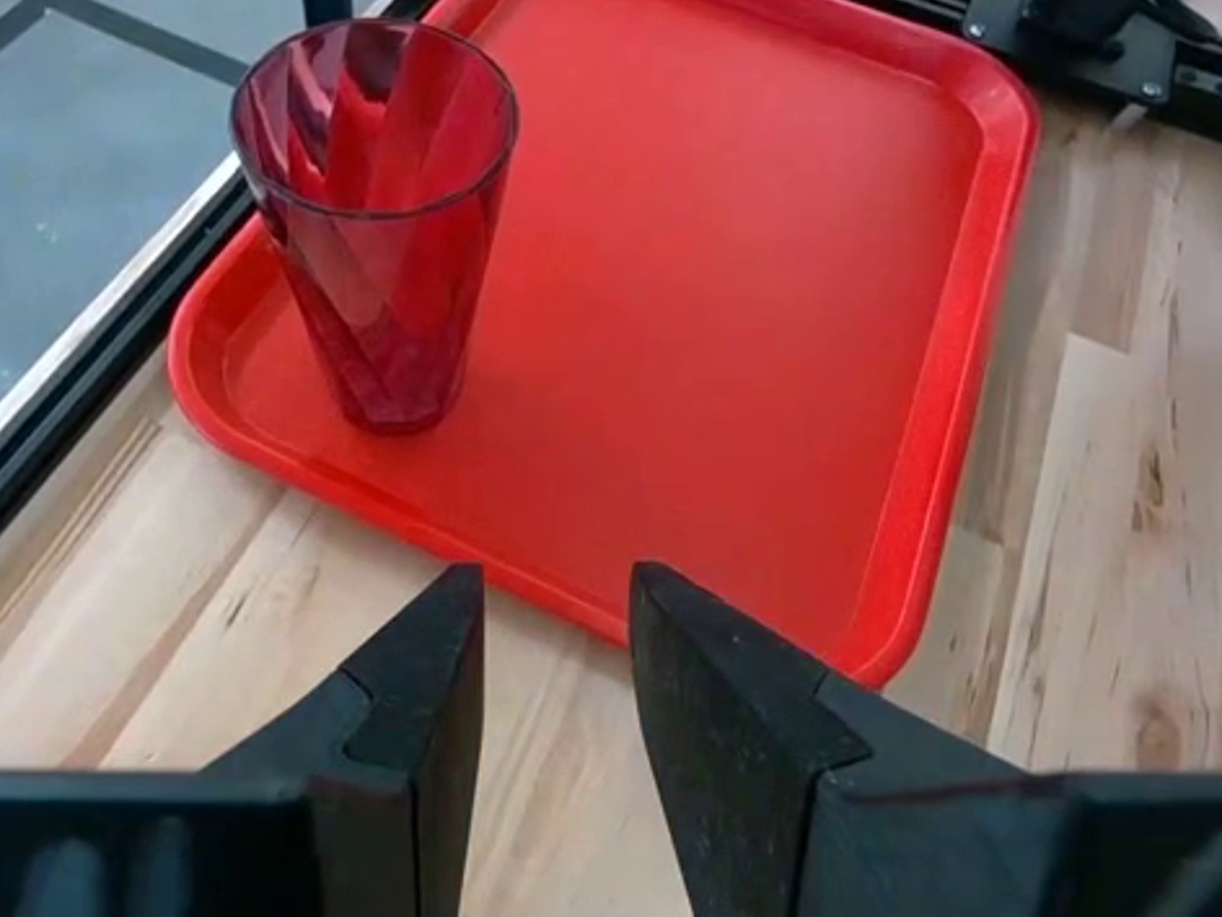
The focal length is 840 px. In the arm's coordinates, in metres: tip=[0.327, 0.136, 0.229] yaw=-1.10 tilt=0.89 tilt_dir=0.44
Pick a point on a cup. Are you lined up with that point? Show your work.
Cup: pixel (371, 104)
Where the gripper would land if lowered vertically: (494, 833)
Offset right in the picture ~ -0.049 m
Offset up in the picture ~ 0.223 m
Picture right, in the arm's axes = (cos(yaw), sin(yaw)) = (cos(-1.10), sin(-1.10)) = (0.454, -0.891)
Picture up, in the arm's axes = (-sin(yaw), cos(yaw)) = (0.891, 0.454)
Move = offset right * picture right + offset up * picture up = -0.049 * (0.454, -0.891) + 0.223 * (0.891, 0.454) = (0.176, 0.145) m
Goal = tip + move = (0.327, 0.136) + (0.176, 0.145) = (0.503, 0.281) m
Length of the move = sqrt(0.176**2 + 0.145**2) = 0.228 m
Lined up (within 0.02 m)? 0.228 >= 0.02, so no
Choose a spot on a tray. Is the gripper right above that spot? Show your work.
Tray: pixel (710, 420)
Where the gripper would land if lowered vertically: (494, 833)
Offset right in the picture ~ 0.104 m
Offset up in the picture ~ 0.183 m
Picture right, in the arm's axes = (cos(yaw), sin(yaw)) = (cos(-1.10), sin(-1.10)) = (0.454, -0.891)
Picture up, in the arm's axes = (-sin(yaw), cos(yaw)) = (0.891, 0.454)
Move = offset right * picture right + offset up * picture up = 0.104 * (0.454, -0.891) + 0.183 * (0.891, 0.454) = (0.210, -0.010) m
Goal = tip + move = (0.327, 0.136) + (0.210, -0.010) = (0.537, 0.126) m
Length of the move = sqrt(0.210**2 + (-0.010)**2) = 0.210 m
Lined up (within 0.02 m)? 0.210 >= 0.02, so no
